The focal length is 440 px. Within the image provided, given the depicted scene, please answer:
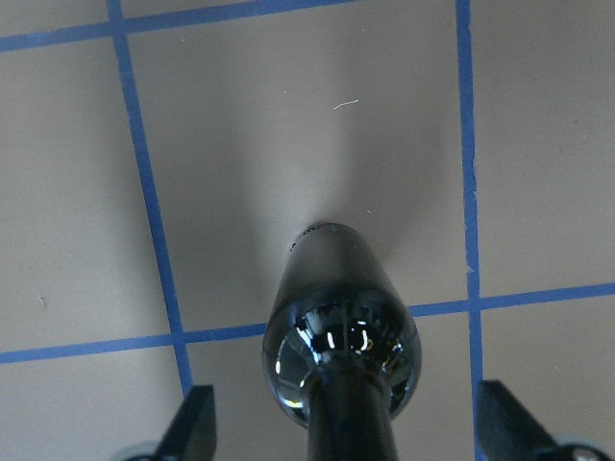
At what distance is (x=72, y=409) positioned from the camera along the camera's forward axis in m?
0.377

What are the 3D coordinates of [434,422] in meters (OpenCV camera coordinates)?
(0.104, 0.166, 0.378)

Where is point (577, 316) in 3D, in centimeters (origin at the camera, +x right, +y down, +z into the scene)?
(21.2, 7.2, 35.6)

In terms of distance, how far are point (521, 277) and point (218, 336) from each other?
24.6 centimetres

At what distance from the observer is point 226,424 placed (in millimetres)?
379

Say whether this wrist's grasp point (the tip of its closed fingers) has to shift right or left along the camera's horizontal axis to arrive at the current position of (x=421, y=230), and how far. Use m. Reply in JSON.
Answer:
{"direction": "right", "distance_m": 0.072}

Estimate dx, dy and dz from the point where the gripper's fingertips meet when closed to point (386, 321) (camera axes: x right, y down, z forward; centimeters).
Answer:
(2.0, -2.0, 2.9)

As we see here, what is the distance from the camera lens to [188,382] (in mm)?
371

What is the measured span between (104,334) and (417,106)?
0.305 metres

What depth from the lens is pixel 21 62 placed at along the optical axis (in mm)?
316

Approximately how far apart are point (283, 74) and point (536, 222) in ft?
0.722

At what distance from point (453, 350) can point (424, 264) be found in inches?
3.07

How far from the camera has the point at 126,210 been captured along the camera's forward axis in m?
0.339

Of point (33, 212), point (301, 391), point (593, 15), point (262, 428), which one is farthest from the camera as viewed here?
point (262, 428)

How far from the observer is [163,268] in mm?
349

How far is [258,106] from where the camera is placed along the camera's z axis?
32.2 cm

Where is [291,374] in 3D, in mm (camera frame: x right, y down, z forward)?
(-9, 60, 183)

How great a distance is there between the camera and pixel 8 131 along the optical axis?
32.7 centimetres

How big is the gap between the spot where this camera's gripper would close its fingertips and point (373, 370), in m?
0.019

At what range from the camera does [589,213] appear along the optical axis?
338 mm

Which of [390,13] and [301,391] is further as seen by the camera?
[390,13]

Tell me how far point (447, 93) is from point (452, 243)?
112 mm

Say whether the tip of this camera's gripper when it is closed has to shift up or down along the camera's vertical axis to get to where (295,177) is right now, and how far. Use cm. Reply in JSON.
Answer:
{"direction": "up", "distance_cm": 9.8}

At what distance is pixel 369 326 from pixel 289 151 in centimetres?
17.9

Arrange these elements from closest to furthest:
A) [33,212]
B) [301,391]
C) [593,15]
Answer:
[301,391]
[593,15]
[33,212]

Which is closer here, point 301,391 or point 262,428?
point 301,391

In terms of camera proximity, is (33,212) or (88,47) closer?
(88,47)
